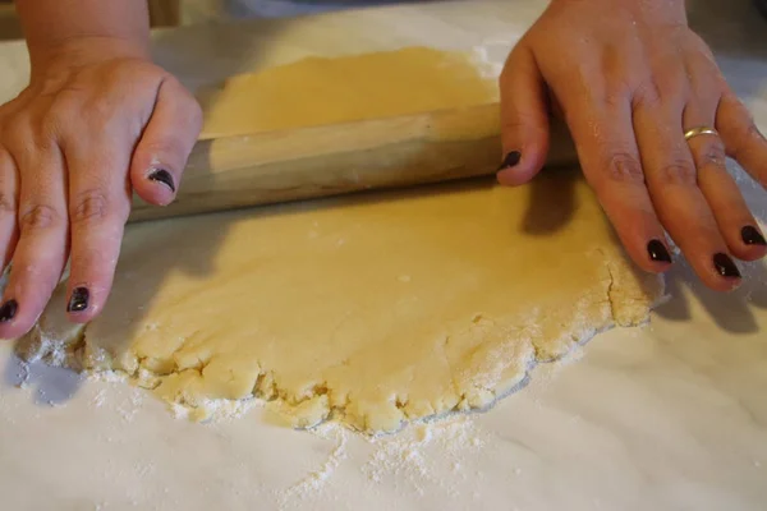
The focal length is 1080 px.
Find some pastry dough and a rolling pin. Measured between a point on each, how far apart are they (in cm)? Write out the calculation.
Pastry dough: pixel (358, 295), depth ≈ 46.2 cm
Rolling pin: pixel (344, 161), depth ≈ 49.2 cm
Gap across the image ≈ 6.1 cm
Depth gap = 49.2 - 46.2 = 3.0 cm
Straight-line distance = √(gap across the image² + depth gap²) = √(6.1² + 3.0²) = 6.8 cm
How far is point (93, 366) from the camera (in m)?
0.449
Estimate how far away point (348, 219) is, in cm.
50.2
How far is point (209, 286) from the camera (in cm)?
46.9
